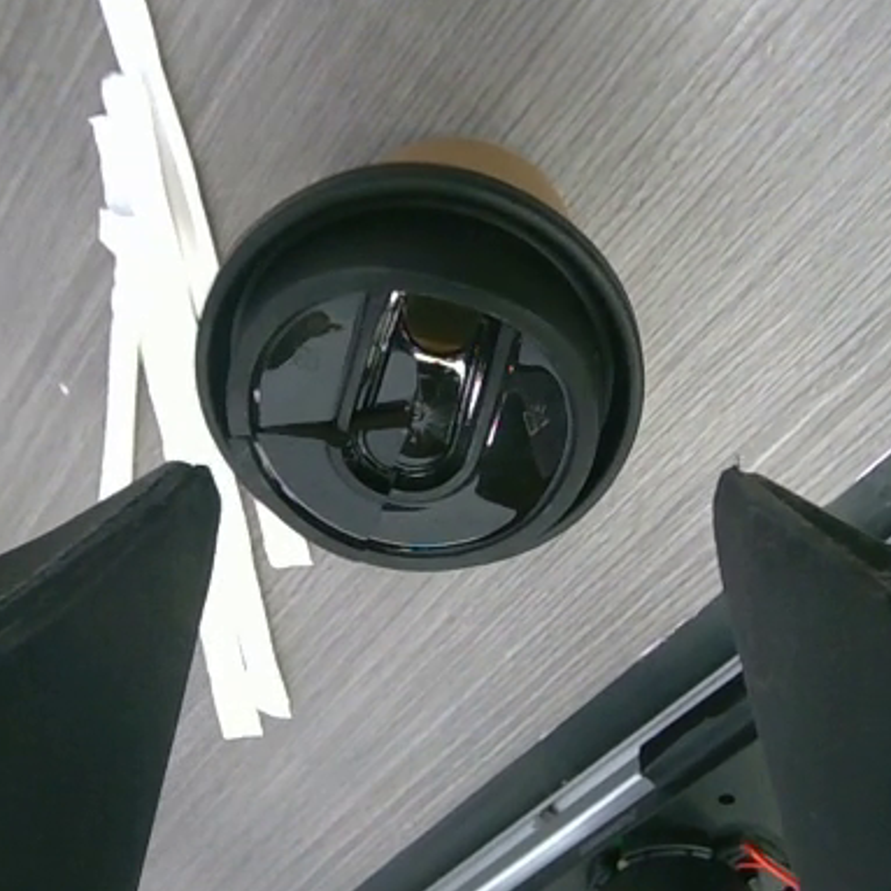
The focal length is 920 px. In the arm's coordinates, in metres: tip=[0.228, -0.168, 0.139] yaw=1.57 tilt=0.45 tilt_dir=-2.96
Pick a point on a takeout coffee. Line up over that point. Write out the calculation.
Takeout coffee: pixel (415, 394)
Where the gripper would land: (476, 423)
Offset right in the image ≈ -0.011 m
Offset up in the image ≈ 0.005 m
Image right, in the arm's axes = (cos(yaw), sin(yaw)) = (cos(1.57), sin(1.57)) = (0.001, 1.000)
Image up, in the arm's axes = (-sin(yaw), cos(yaw)) = (-1.000, 0.001)
Move = offset right × image right + offset up × image up = -0.011 × (0.001, 1.000) + 0.005 × (-1.000, 0.001) = (-0.005, -0.011) m
Target = tip + move = (0.228, -0.168) + (-0.005, -0.011) = (0.223, -0.179) m
Length of the move = √((-0.005)² + (-0.011)²) = 0.012 m
Already lined up (within 0.02 m)? 0.012 < 0.02, so yes
